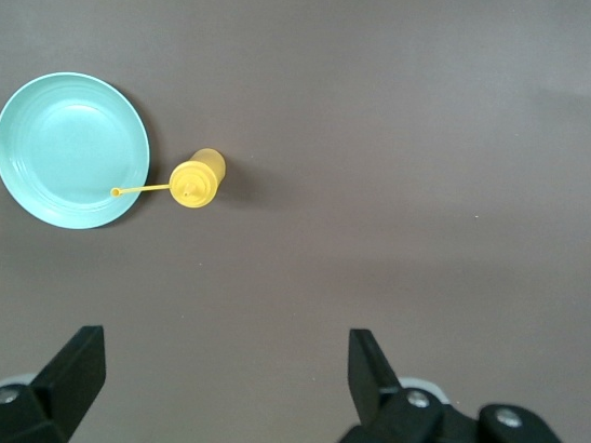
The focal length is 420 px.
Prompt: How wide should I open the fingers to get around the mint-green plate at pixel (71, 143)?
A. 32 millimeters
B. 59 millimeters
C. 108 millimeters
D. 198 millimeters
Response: D

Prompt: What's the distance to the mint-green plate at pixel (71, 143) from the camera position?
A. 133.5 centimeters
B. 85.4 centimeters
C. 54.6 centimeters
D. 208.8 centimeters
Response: C

